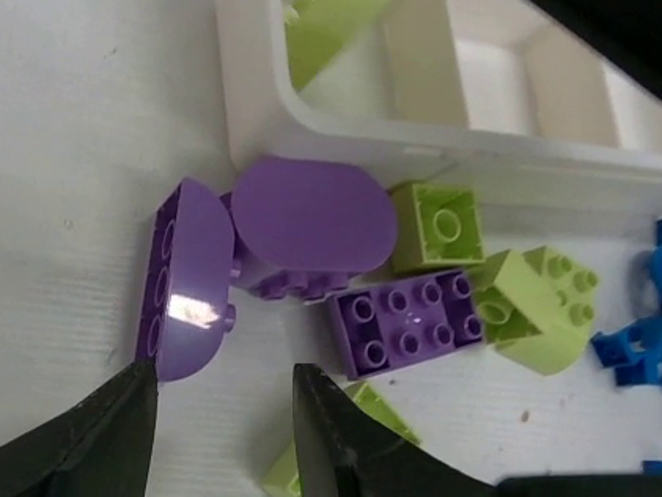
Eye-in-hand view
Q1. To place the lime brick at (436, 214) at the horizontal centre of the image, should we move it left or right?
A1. left

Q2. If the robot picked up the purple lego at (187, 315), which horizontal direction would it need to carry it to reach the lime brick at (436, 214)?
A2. right

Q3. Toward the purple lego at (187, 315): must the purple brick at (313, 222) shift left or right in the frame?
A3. left

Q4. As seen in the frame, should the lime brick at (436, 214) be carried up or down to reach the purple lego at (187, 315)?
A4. down

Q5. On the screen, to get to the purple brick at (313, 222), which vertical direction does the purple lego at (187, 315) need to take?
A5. up

